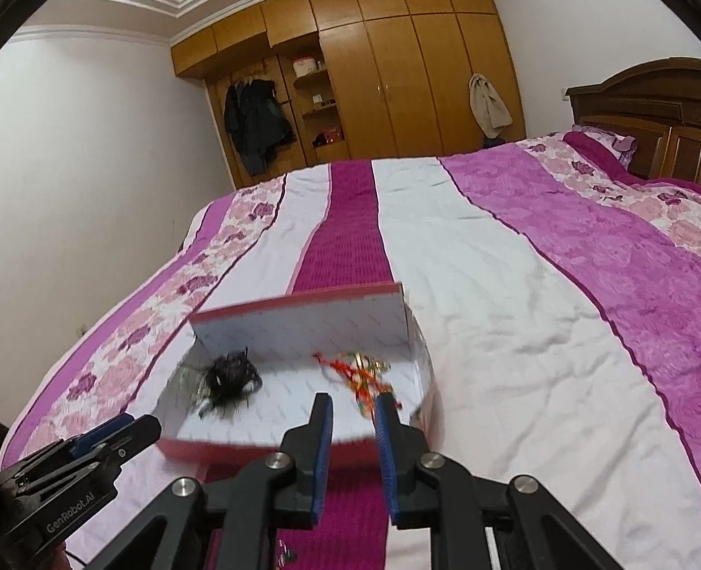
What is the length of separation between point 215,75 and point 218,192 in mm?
1373

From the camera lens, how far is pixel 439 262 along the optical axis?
500mm

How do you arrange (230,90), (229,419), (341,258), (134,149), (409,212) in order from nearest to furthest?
1. (229,419)
2. (341,258)
3. (409,212)
4. (134,149)
5. (230,90)

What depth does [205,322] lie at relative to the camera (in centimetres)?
34.8

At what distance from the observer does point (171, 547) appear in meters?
0.038

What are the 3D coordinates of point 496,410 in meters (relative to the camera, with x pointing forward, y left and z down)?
(0.227, -0.125, 0.104)

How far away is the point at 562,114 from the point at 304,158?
2.360m

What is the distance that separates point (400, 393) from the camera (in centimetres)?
27.9

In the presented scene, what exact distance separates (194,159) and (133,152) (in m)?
0.770

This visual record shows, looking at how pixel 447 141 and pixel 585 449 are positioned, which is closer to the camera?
pixel 585 449

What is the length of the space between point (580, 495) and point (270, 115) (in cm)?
327.5

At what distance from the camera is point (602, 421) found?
176 mm

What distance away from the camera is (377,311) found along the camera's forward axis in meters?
0.324

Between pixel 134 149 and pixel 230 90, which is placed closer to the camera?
pixel 134 149

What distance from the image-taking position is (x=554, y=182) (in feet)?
2.907

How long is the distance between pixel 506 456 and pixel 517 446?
13 millimetres

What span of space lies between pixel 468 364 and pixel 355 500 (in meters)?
0.168

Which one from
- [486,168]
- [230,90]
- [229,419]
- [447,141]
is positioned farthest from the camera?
[230,90]

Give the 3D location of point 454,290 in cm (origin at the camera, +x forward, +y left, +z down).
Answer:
(41.1, -14.3, 0.5)

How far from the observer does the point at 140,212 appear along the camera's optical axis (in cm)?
182.5

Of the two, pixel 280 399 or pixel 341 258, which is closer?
pixel 280 399

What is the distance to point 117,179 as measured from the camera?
1.599 meters

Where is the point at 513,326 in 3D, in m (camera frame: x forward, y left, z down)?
(0.315, -0.185, 0.043)
